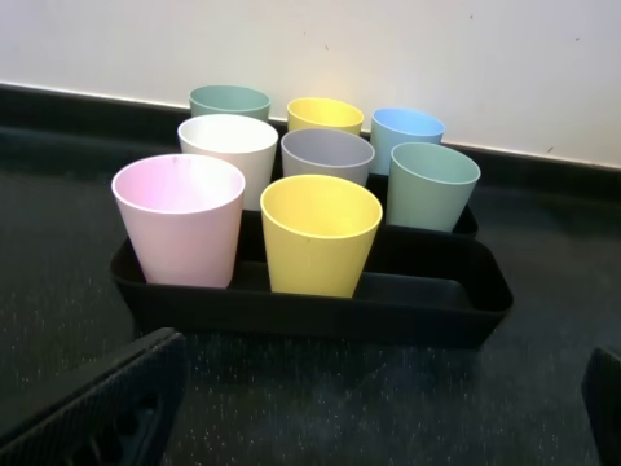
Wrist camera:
3D distance between the tray at (437,276) and the white cup at (236,137): 210 mm
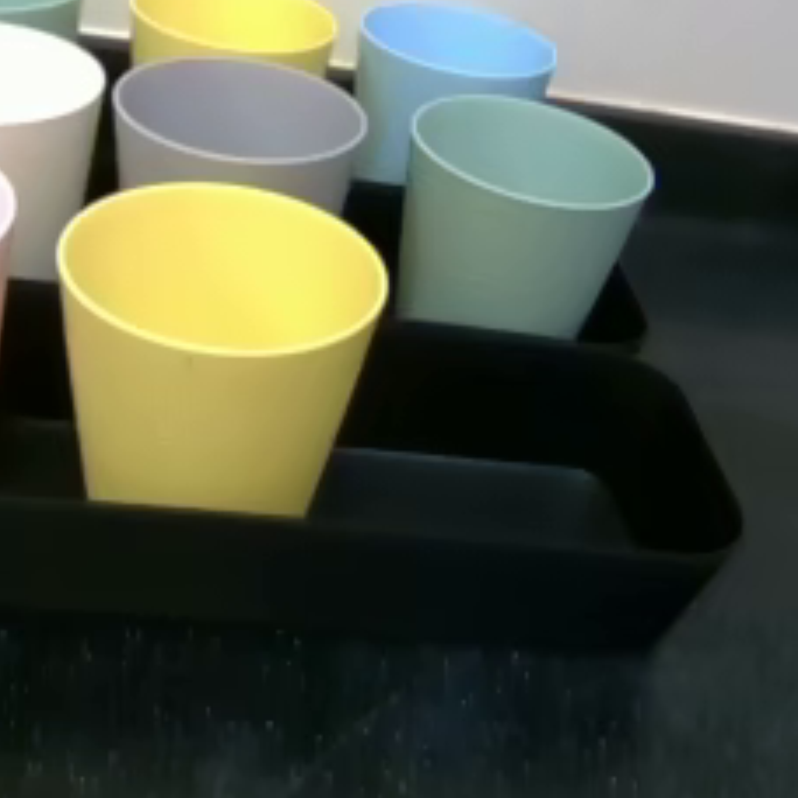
3D distance between the yellow cup at (225,278) and the tray at (558,481): 132 mm
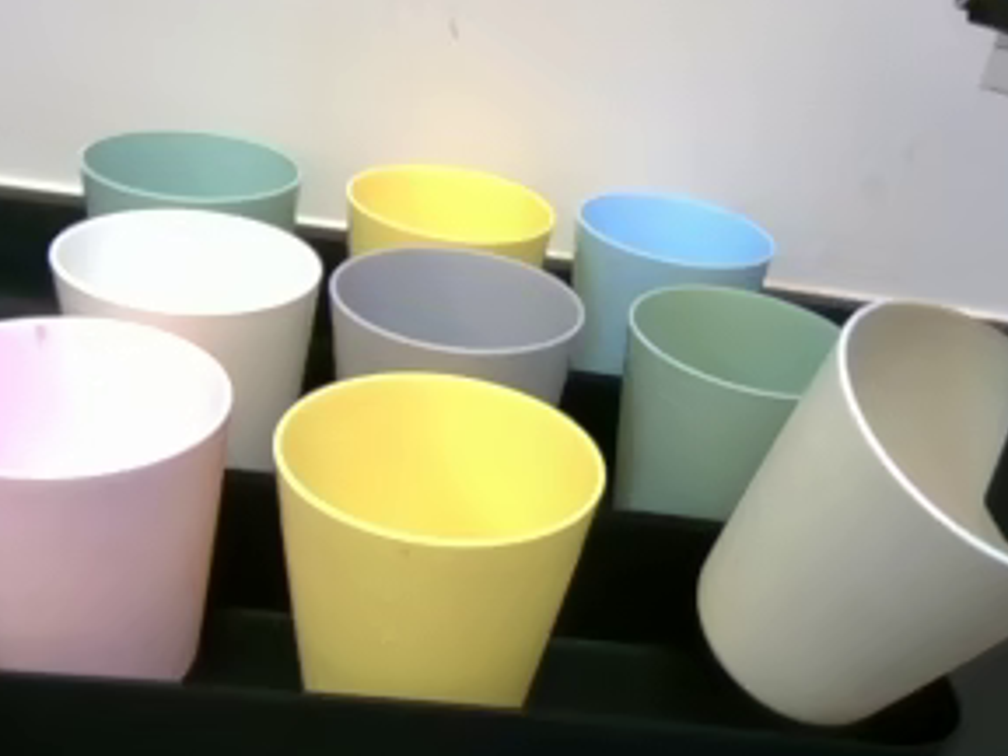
3D distance between the white cup at (869,582) and the yellow cup at (442,470): 113 mm
